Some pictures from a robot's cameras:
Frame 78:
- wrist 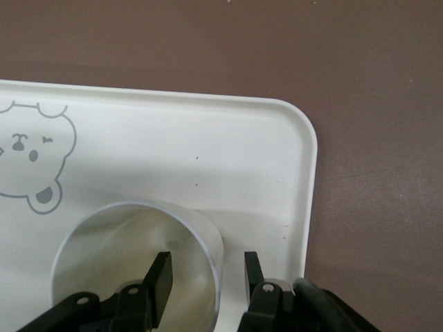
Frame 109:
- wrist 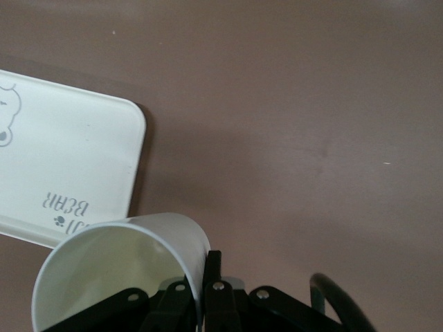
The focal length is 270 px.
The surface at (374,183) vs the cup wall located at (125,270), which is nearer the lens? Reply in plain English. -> The cup wall located at (125,270) is closest.
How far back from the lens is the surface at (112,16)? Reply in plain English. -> Approximately 34.5 cm.
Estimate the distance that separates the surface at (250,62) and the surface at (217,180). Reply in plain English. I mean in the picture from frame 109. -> That's roughly 15.5 cm.
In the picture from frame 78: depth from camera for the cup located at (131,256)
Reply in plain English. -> That's 17.5 cm.
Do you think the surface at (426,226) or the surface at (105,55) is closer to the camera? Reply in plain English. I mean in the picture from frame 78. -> The surface at (426,226) is in front.
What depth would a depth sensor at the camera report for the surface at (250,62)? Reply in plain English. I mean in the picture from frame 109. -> Looks like 33.2 cm.
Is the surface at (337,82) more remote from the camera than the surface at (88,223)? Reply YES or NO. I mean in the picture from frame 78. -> YES
